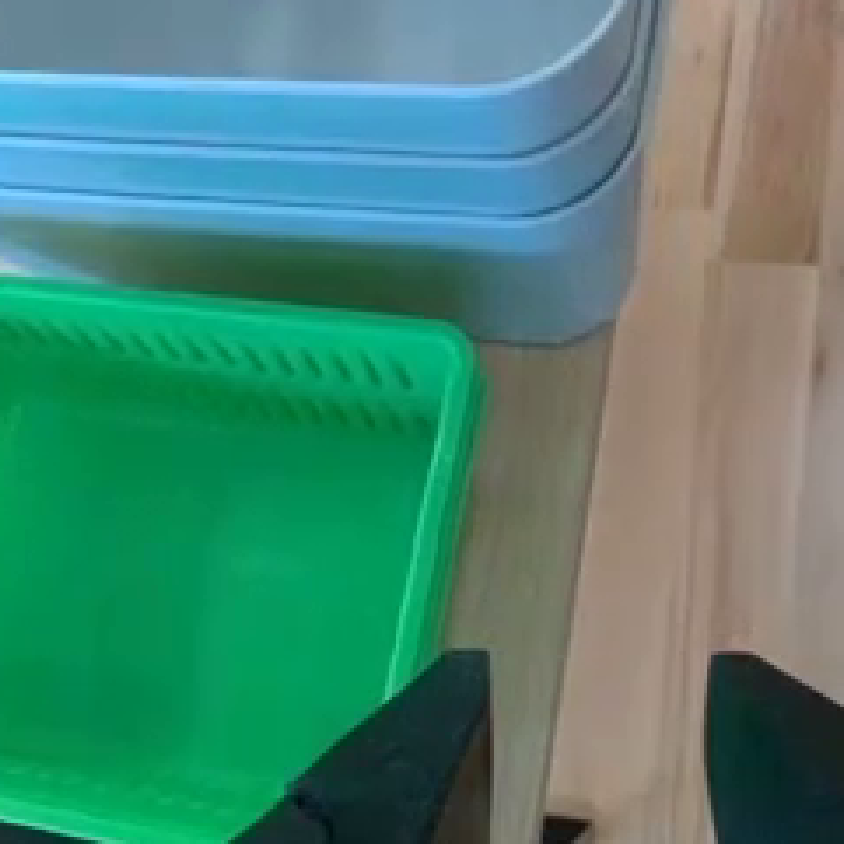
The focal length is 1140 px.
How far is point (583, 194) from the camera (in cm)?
23.0
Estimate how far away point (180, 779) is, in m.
0.282
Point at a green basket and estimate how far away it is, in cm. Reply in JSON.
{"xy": [99, 583], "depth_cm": 30.2}
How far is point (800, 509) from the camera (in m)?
0.433
